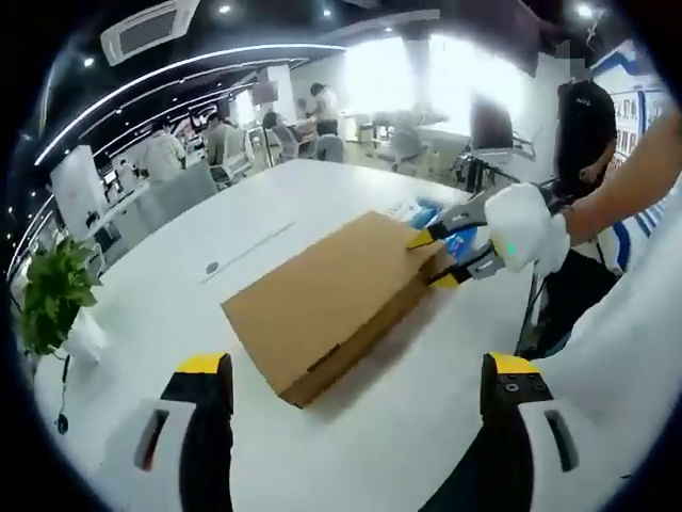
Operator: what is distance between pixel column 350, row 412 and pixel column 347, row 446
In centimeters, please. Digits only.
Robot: 4.1
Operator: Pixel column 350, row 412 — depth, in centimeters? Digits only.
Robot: 19.8
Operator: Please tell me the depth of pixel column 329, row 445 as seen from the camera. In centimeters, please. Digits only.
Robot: 17.7
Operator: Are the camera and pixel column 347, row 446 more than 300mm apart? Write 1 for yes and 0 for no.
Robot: 0
